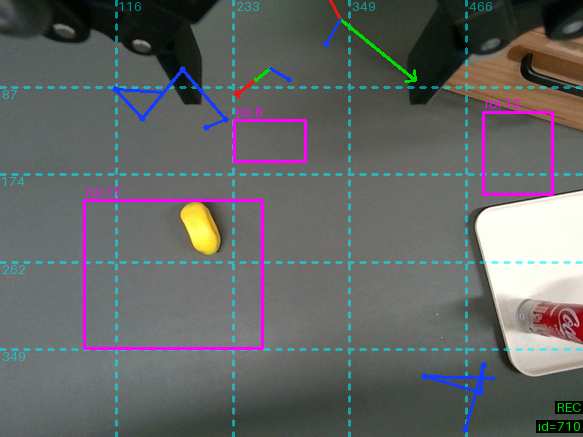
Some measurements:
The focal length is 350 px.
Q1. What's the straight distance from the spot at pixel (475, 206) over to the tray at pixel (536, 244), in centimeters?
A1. 11.4 centimetres.

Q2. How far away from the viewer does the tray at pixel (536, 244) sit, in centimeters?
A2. 56.4 centimetres.

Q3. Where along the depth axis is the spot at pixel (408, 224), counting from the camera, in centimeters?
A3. 56.9 centimetres.

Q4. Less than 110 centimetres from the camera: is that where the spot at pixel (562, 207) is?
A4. Yes.

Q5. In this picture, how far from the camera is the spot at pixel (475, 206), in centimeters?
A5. 57.5 centimetres.

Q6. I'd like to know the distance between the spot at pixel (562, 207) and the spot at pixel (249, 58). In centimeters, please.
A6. 58.5 centimetres.

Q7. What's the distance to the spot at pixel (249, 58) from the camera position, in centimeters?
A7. 61.4 centimetres.

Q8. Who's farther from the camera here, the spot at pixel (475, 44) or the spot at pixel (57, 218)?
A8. The spot at pixel (57, 218).

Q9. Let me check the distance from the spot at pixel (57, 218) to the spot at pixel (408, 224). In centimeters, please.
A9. 57.0 centimetres.

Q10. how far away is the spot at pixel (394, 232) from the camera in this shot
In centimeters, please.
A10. 56.6 centimetres.

